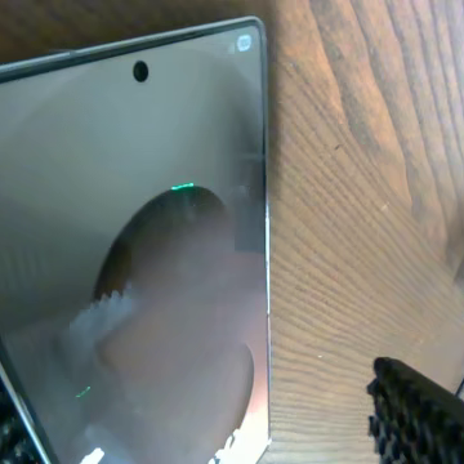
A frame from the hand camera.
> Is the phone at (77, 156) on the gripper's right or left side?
Left
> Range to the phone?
3 inches
